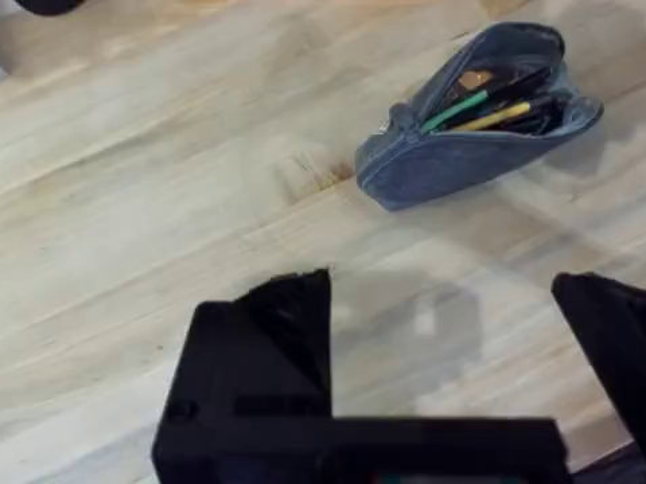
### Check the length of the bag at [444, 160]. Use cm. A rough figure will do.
24 cm

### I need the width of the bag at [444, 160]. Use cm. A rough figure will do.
11 cm

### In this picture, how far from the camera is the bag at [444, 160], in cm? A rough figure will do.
44 cm

